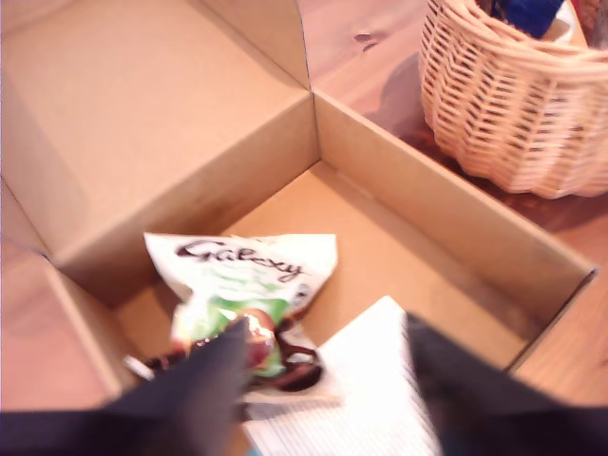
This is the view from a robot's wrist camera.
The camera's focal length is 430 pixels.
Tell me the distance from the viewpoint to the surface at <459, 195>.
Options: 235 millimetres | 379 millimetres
235 millimetres

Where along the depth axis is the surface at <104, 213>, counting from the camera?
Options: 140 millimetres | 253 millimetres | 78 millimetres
253 millimetres

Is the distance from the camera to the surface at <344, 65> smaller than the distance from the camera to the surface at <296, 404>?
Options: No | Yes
No

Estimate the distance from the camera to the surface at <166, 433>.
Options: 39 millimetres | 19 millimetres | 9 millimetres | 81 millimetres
81 millimetres

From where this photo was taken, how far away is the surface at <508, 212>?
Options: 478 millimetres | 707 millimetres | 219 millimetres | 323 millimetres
219 millimetres

